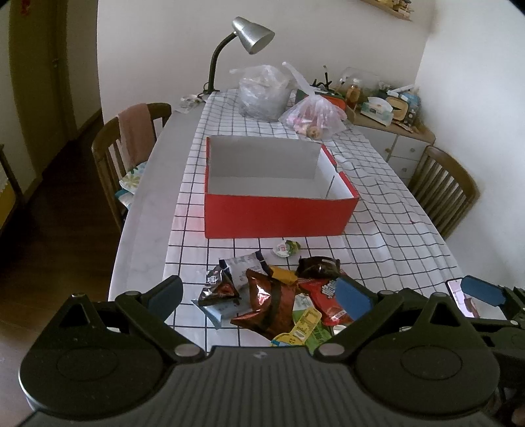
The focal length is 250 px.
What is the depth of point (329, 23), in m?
0.932
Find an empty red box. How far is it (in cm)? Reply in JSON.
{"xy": [279, 217], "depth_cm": 43.0}
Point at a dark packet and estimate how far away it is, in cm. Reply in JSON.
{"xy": [318, 266], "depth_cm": 39.3}
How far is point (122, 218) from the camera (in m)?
0.880
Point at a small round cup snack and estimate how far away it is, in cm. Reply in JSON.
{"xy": [285, 247], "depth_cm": 43.9}
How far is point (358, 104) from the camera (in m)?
1.138
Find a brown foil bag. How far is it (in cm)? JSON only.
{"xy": [269, 305], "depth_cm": 30.9}
